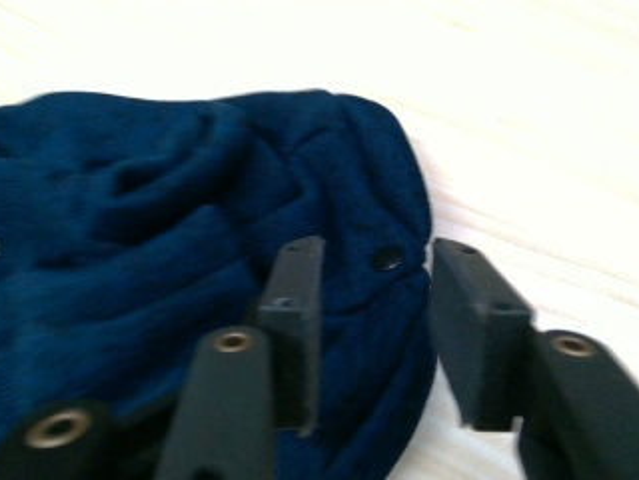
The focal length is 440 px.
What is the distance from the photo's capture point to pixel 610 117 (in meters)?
0.214

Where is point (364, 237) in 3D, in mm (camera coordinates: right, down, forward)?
(19, -1, 182)

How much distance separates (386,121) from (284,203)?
0.209 feet

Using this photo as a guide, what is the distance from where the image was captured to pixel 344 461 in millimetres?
147

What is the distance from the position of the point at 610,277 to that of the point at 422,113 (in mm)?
116

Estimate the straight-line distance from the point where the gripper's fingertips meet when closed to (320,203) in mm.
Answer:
77

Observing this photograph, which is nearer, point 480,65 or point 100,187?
point 100,187

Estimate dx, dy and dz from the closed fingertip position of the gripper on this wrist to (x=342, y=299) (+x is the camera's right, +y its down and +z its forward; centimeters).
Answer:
(-0.3, 1.7, 6.0)

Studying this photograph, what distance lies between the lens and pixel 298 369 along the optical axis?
7.2cm

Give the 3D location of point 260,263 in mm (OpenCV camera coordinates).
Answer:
(-24, 9, 177)

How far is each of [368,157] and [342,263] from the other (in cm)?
5.2

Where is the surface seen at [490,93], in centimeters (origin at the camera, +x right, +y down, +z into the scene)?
(9.1, -7.8, 22.6)

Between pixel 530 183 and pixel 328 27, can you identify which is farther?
pixel 328 27

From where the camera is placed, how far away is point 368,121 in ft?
0.670

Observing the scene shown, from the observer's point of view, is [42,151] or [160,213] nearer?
[160,213]

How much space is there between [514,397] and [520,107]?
0.630 feet

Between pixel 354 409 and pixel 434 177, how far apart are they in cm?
11.3

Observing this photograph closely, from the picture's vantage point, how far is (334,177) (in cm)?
19.1

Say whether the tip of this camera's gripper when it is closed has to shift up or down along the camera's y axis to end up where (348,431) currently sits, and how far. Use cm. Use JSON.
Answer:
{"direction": "down", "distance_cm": 6.1}

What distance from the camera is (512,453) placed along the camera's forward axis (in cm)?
15.5

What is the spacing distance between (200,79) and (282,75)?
1.80 inches

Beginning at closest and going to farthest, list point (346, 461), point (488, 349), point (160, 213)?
point (488, 349) → point (346, 461) → point (160, 213)

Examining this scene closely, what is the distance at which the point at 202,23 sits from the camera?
0.866ft

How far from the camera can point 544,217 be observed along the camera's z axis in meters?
0.193

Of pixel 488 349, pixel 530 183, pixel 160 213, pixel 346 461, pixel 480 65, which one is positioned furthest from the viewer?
pixel 480 65

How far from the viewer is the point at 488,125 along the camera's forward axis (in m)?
0.217

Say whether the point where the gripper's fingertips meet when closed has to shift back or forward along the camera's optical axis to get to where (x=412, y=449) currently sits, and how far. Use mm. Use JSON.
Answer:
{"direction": "forward", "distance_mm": 47}
